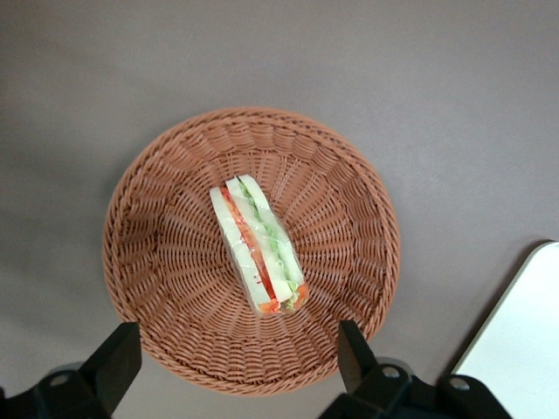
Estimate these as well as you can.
How far away from the viewer does the point at (465,24) sit? -> roughly 34.7 cm
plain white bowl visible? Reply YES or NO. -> NO
